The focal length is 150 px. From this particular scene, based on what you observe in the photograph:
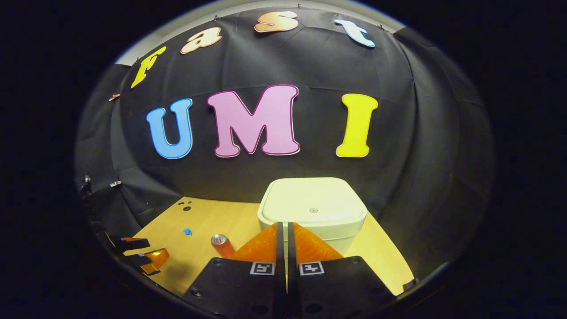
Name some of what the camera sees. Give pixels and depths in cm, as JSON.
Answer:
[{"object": "bin lid", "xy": [312, 201], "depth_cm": 25.9}]

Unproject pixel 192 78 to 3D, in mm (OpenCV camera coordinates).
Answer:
(-391, -409, 399)

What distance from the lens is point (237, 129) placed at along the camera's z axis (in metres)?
0.506

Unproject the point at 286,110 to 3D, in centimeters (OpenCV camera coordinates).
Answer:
(0.9, -21.4, 47.2)

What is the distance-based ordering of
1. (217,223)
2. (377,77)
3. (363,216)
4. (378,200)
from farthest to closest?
(378,200), (217,223), (377,77), (363,216)

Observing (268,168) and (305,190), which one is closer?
(305,190)

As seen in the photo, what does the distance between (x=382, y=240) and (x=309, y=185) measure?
0.396 m

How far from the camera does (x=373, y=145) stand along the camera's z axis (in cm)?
51.5

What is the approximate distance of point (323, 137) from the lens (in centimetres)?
51.3

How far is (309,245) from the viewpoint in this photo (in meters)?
0.096

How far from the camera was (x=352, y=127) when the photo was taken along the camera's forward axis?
1.601 feet

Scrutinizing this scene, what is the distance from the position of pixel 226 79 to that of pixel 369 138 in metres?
0.630

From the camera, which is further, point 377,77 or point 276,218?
point 377,77

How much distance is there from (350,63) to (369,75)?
94mm

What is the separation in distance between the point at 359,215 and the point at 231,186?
59.3 cm

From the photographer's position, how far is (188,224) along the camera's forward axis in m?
0.515

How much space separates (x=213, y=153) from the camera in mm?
555

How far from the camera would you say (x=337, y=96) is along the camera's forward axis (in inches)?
17.29
